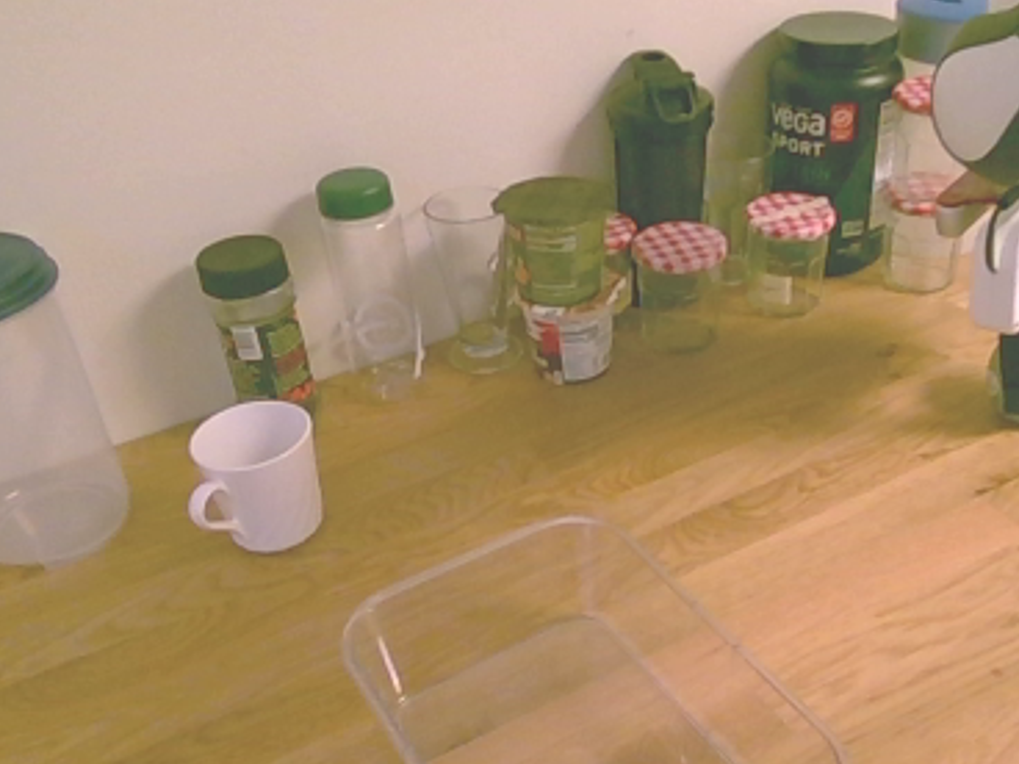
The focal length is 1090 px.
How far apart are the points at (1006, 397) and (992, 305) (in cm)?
11.7
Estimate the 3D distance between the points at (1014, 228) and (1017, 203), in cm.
2.0
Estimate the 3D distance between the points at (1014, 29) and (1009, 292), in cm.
20.1
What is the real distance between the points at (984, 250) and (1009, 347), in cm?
10.7
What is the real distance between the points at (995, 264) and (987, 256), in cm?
1.1
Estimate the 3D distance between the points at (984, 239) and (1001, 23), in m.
0.162
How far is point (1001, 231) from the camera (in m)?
0.722
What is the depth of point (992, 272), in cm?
73.3
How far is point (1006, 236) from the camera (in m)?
0.723
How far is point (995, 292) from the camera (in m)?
0.737
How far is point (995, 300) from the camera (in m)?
0.740
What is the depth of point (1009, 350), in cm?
80.2
